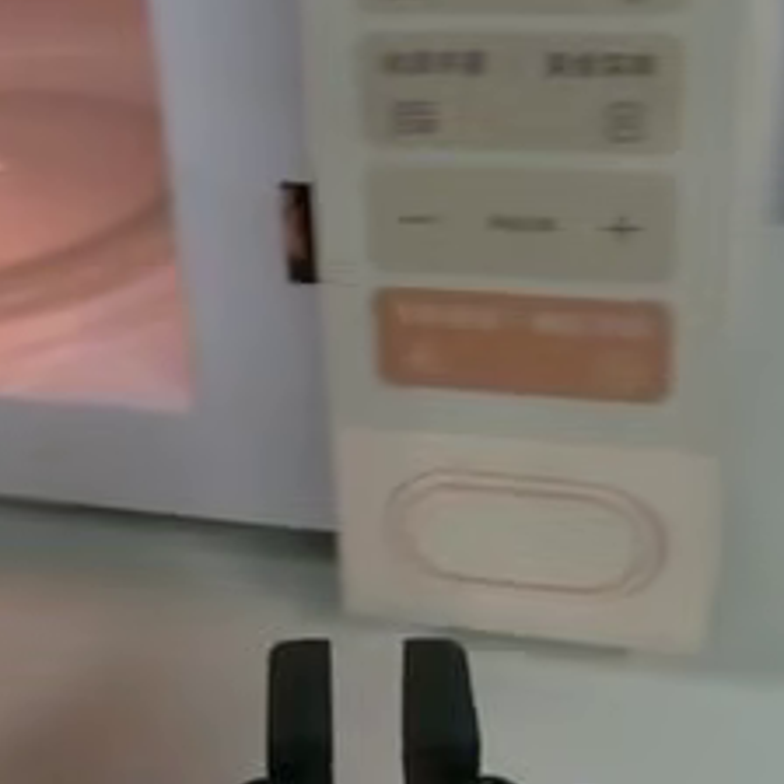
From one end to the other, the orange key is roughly 5.8 centimeters.
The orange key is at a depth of 27.3 centimeters.
